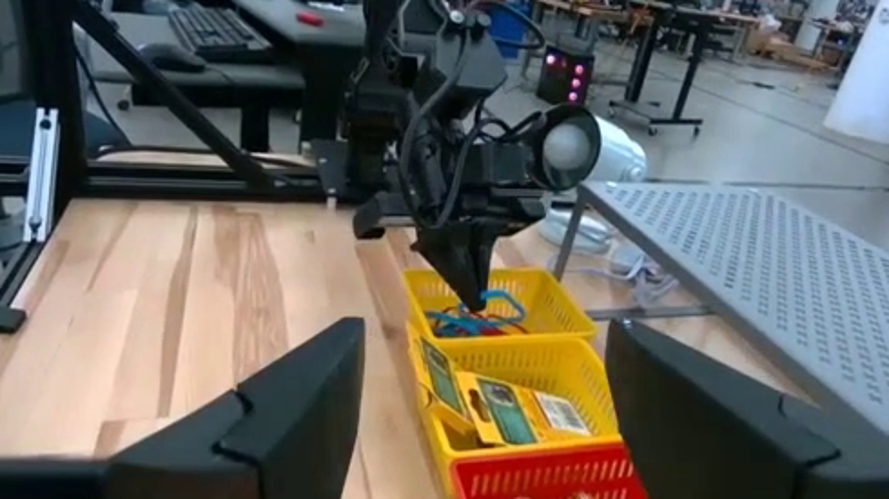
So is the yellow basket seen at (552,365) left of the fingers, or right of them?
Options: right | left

right

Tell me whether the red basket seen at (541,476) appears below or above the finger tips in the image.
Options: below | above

below

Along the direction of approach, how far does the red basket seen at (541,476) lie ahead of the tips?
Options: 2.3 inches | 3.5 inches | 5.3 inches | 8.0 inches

8.0 inches

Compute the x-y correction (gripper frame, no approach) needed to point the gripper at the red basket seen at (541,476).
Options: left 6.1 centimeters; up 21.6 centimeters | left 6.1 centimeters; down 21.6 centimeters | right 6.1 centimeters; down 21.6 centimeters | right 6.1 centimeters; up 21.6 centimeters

right 6.1 centimeters; down 21.6 centimeters

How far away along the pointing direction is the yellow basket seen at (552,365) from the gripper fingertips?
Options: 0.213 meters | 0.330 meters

0.330 meters

